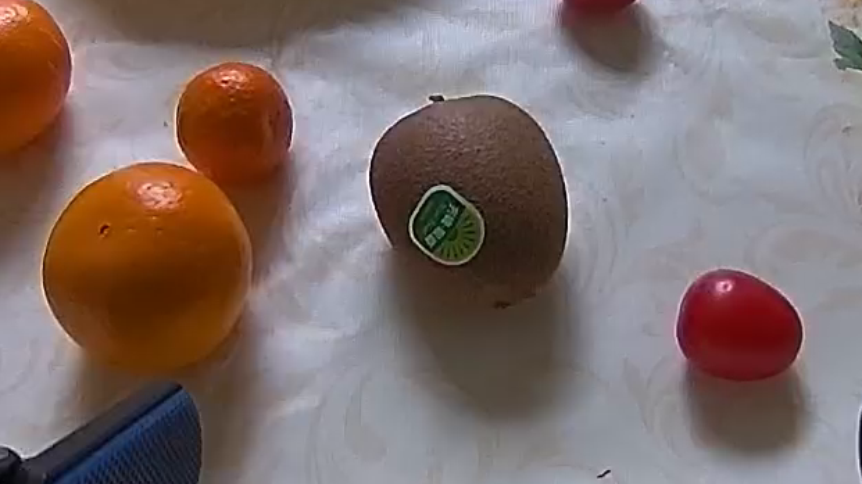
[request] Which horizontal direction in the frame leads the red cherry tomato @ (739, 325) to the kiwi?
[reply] left
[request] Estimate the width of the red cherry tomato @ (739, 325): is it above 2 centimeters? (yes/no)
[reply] yes
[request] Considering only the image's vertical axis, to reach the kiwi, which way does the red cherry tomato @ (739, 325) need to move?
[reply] up
